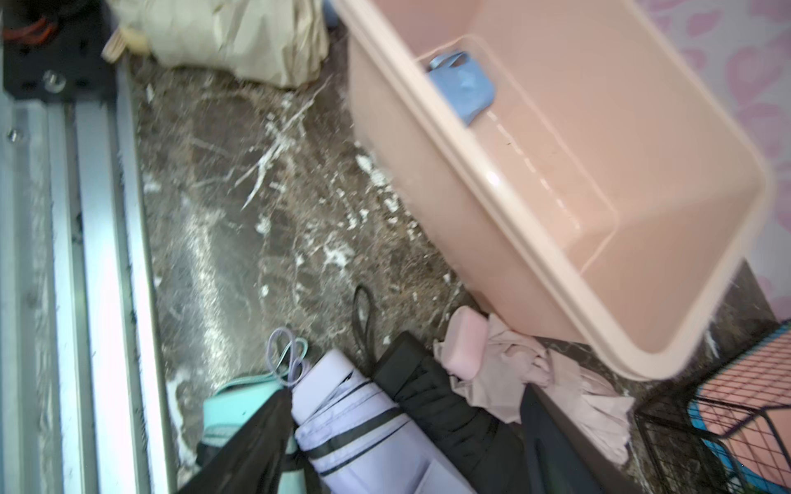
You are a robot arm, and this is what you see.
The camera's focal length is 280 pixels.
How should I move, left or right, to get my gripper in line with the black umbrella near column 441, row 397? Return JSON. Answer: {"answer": "right"}
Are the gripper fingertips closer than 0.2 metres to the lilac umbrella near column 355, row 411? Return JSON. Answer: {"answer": true}
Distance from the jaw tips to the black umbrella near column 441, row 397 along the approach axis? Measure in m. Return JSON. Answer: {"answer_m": 0.084}
